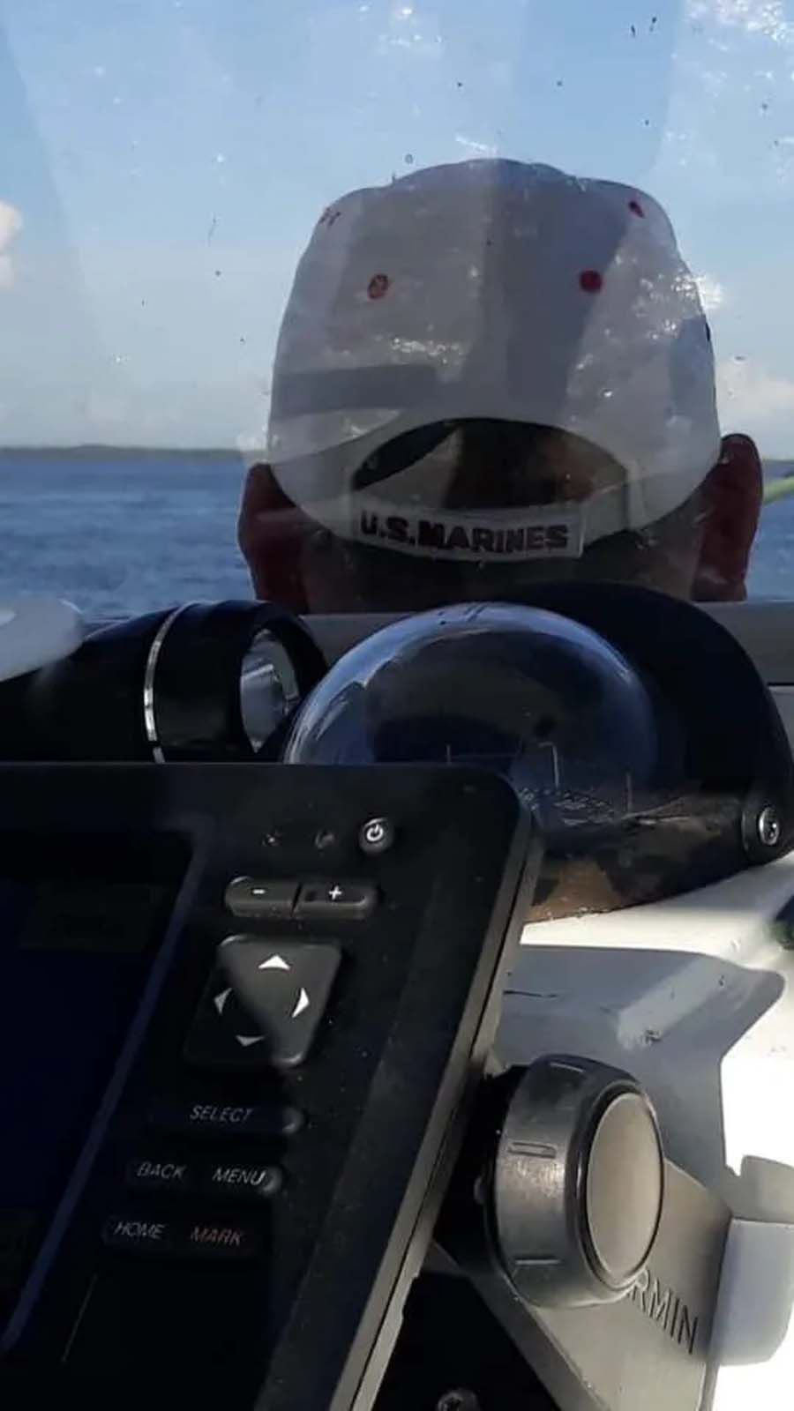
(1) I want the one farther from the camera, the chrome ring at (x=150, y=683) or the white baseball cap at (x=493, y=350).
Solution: white baseball cap
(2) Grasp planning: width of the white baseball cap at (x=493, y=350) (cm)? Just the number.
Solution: 15.3
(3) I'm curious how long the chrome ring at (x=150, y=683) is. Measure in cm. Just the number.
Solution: 3.9
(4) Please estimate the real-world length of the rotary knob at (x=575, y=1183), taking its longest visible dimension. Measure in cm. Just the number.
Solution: 4.4
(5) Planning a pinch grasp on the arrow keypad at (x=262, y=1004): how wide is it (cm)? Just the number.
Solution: 2.5
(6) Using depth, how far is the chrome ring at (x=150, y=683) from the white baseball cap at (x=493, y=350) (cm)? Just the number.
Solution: 30.4
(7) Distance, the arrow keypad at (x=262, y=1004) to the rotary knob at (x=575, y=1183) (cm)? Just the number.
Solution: 6.6
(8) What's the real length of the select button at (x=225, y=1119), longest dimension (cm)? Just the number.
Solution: 2.8
